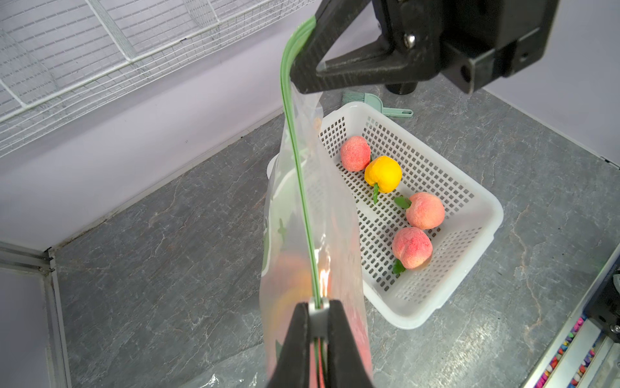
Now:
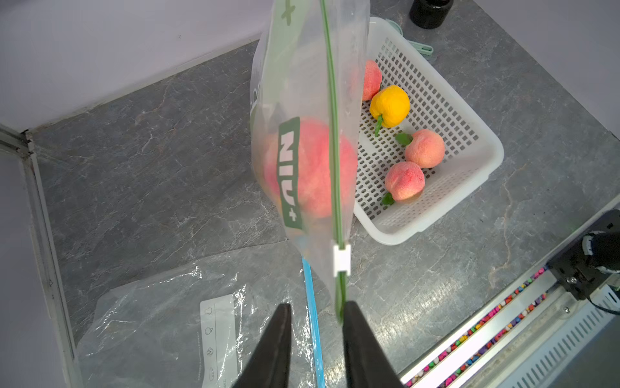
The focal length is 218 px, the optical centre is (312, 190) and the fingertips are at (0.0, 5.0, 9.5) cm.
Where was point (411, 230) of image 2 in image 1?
[429, 308]
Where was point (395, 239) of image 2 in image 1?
[414, 322]
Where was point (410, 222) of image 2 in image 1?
[426, 298]
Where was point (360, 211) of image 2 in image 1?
[370, 291]
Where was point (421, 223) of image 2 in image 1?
[438, 298]
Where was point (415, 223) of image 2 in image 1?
[431, 298]
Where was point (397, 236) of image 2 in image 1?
[415, 318]
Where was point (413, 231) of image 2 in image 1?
[431, 308]
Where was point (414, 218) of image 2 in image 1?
[429, 292]
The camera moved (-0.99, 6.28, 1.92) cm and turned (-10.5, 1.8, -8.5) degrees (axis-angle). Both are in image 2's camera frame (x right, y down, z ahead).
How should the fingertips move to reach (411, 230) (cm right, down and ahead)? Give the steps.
Match in image 1: (429, 308)
Lens distortion: small, but non-square pixels can throw off triangulation
Depth by eye ~ 30.4 cm
Right of the camera ~ 13.7 cm
Down from the camera ~ 5.1 cm
From the fingertips = (right, down, depth) - fingertips = (13.7, 5.1, 30.4) - (0.0, 5.0, 9.5) = (13.7, 0.1, 20.9) cm
Between the fingers? no
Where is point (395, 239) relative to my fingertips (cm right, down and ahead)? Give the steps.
Match in image 1: (414, 322)
Lens distortion: small, but non-square pixels can throw off triangulation
Depth by eye ~ 29.9 cm
Right of the camera ~ 11.3 cm
Down from the camera ~ 6.3 cm
From the fingertips = (right, down, depth) - fingertips = (11.3, 6.3, 29.9) - (0.0, 5.0, 9.5) = (11.3, 1.3, 20.4) cm
Between the fingers? no
